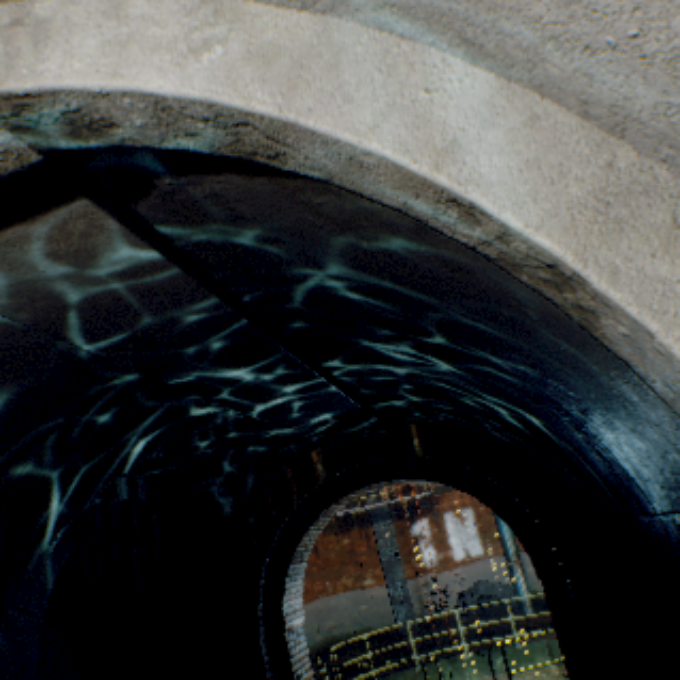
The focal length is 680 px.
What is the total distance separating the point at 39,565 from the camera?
5.20 m

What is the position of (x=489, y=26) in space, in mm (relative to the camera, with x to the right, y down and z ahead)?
(246, -505, 1249)

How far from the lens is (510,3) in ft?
3.83

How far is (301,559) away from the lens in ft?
28.7

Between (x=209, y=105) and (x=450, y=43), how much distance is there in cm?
52

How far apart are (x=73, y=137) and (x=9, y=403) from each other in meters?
2.47

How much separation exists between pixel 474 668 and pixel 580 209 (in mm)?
19191

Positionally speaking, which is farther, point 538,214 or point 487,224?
point 487,224

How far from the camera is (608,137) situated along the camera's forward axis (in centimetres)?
128

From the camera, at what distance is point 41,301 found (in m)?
3.01

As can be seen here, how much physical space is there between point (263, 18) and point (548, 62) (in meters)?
0.62

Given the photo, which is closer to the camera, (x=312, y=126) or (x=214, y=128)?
(x=312, y=126)

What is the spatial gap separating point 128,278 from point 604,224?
2.24 meters

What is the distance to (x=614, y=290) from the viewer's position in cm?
121

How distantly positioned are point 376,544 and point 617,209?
2196cm

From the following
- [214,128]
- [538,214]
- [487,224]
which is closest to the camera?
[538,214]

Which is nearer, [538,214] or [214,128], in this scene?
[538,214]

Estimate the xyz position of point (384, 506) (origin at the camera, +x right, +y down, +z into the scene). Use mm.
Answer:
(1487, 5720, 22316)

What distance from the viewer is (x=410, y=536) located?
874 inches

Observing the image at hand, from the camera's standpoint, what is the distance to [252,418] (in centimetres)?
622

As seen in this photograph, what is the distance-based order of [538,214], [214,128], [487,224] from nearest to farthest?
[538,214]
[487,224]
[214,128]

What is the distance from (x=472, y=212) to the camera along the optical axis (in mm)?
1368

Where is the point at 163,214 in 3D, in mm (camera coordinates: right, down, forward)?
(-706, -468, 2796)
